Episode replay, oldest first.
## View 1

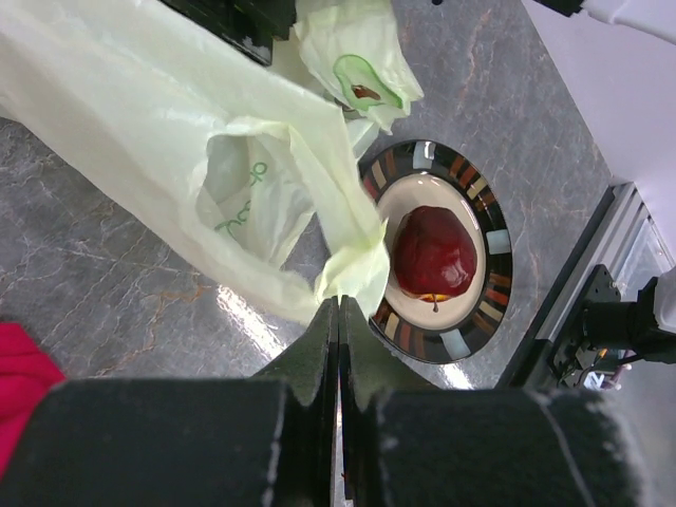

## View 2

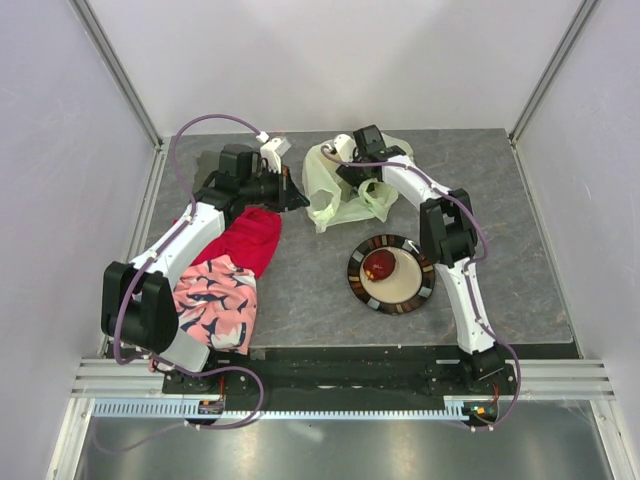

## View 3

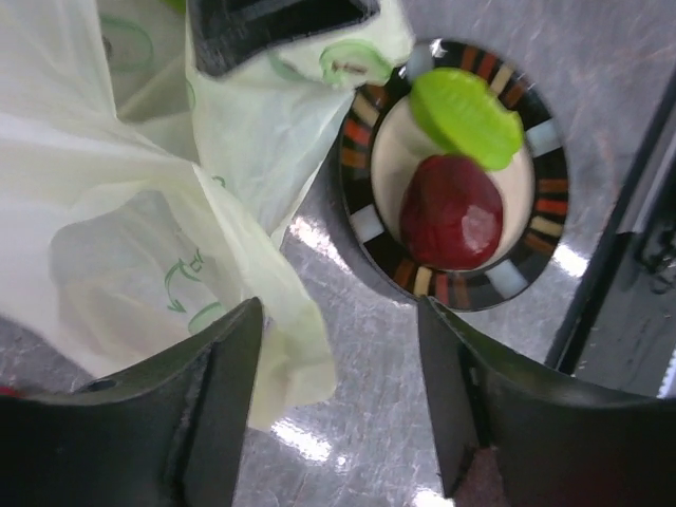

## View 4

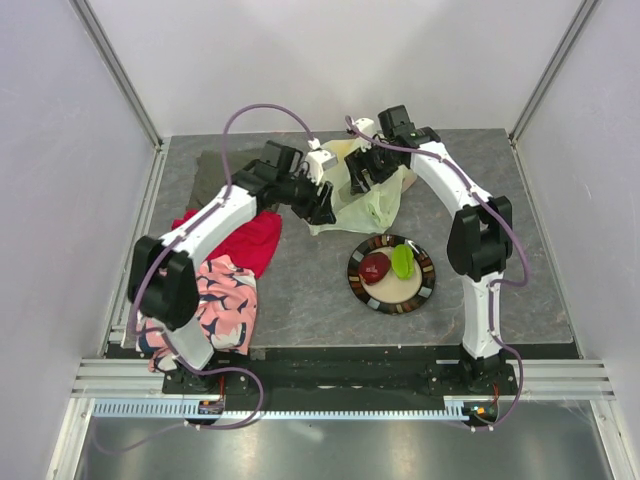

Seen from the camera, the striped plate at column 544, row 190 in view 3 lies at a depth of 14.6 inches.
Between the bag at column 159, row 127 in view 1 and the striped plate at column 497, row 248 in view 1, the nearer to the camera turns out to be the bag.
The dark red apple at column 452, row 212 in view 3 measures 2.8 inches across.
